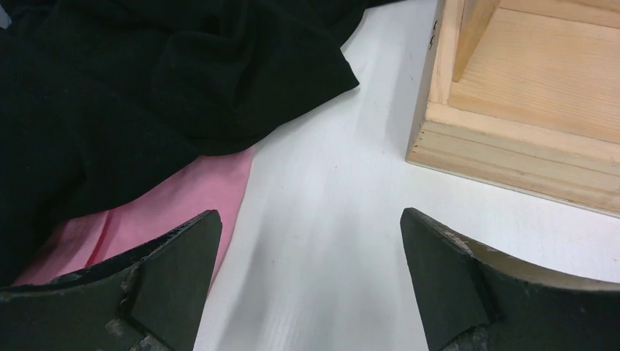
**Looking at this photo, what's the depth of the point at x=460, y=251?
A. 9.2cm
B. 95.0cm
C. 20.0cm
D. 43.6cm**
A.

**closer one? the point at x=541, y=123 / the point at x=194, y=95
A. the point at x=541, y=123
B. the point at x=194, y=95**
B.

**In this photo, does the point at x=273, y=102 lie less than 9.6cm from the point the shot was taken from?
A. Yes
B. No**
B.

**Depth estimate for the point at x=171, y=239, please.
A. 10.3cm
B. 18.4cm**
A.

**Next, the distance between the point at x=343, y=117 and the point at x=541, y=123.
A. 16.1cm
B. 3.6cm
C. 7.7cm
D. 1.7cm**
A.

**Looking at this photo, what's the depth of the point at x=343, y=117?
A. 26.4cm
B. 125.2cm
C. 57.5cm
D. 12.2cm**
A.

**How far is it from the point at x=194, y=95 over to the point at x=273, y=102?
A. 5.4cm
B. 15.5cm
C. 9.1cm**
A.

